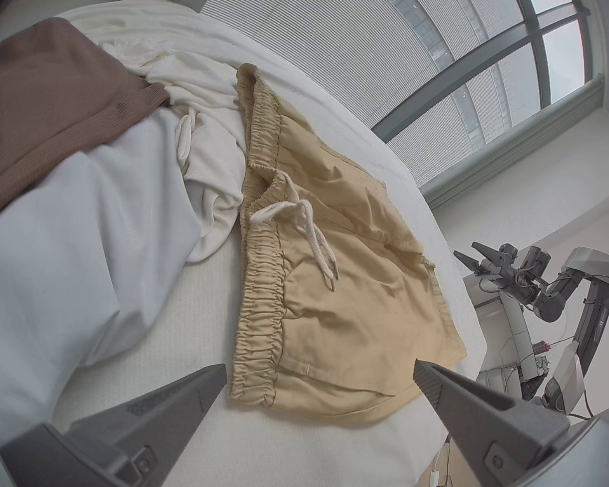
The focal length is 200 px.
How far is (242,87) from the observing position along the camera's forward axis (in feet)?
0.598

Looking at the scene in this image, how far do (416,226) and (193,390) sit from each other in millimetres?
702

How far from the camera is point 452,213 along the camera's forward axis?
5.624ft

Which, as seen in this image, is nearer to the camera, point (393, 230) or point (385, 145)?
point (393, 230)

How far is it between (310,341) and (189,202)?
0.130 m

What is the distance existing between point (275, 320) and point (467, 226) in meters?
2.163

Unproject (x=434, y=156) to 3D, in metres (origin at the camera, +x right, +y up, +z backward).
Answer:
(1.068, 0.755, -1.432)

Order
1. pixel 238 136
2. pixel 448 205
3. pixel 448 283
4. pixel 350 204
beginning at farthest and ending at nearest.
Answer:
pixel 448 205 → pixel 448 283 → pixel 350 204 → pixel 238 136

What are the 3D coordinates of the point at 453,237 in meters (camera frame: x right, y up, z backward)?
(1.449, 0.090, -1.685)

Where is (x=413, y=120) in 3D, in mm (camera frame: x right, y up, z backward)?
(733, 870, -1180)

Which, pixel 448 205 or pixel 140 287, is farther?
pixel 448 205

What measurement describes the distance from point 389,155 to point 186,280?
119.5 centimetres

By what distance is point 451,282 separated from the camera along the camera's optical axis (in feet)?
2.147

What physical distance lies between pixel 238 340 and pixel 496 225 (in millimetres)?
2221

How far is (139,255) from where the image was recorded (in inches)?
3.53

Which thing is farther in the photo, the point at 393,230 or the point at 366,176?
the point at 366,176

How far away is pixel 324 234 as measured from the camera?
0.244 meters

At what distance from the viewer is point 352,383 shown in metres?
0.141

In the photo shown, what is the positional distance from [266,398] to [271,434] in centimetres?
2.9

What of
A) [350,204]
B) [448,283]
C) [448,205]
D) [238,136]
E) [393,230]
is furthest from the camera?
[448,205]

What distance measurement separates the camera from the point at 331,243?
0.248m

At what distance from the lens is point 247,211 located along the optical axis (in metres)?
0.165

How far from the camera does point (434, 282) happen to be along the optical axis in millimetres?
418
